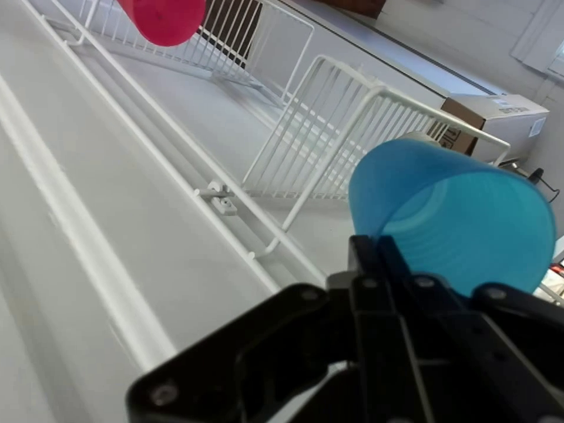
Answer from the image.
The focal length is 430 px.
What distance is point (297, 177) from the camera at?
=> ~417 millimetres
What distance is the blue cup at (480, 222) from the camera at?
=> ~192 millimetres
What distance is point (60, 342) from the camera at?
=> ~165 millimetres
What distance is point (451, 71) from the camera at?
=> ~1427 millimetres
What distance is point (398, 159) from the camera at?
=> ~189 millimetres
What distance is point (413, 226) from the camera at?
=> ~212 millimetres
